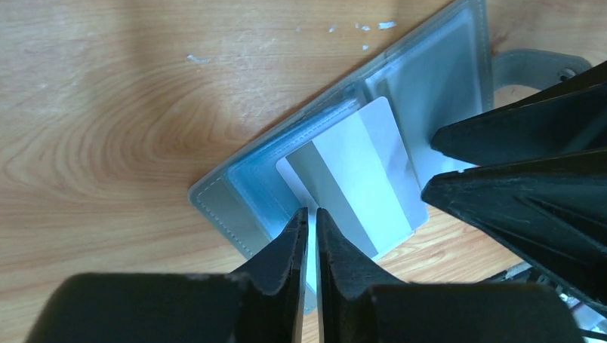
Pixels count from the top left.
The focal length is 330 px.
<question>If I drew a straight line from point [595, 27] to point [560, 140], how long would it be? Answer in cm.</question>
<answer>About 12.0 cm</answer>
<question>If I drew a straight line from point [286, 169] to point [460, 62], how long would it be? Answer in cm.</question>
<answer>About 10.2 cm</answer>
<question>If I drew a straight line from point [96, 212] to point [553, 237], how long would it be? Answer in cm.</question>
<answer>About 17.5 cm</answer>
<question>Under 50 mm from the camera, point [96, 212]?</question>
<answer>No</answer>
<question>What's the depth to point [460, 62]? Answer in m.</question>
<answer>About 0.159 m</answer>
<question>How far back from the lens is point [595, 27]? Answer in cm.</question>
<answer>About 20.2 cm</answer>
